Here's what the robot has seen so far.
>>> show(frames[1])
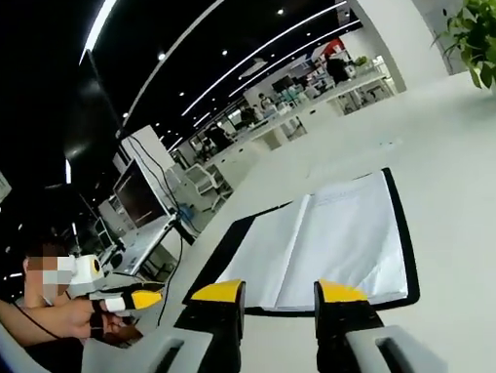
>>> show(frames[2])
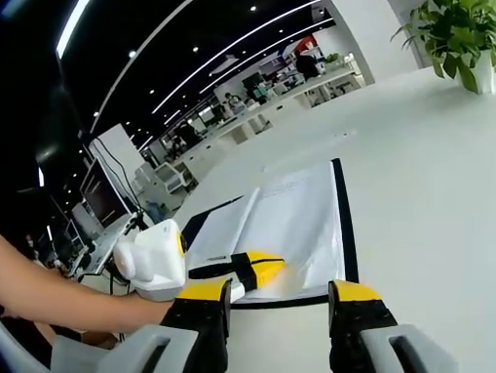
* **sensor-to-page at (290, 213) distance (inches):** 13.4
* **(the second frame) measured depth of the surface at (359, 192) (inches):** 11.5
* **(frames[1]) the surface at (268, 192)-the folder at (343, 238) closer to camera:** folder at (343, 238)
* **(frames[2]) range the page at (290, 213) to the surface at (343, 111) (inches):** 22.1
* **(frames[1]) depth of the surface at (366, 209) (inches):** 12.5
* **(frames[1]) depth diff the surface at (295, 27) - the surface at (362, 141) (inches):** 129.8
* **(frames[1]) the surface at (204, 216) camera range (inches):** 145.0
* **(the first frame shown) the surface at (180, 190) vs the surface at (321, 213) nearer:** surface at (321, 213)
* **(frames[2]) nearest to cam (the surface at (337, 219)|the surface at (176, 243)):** surface at (176, 243)
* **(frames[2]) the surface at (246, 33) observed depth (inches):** 163.2
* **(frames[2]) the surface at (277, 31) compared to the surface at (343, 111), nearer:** surface at (343, 111)
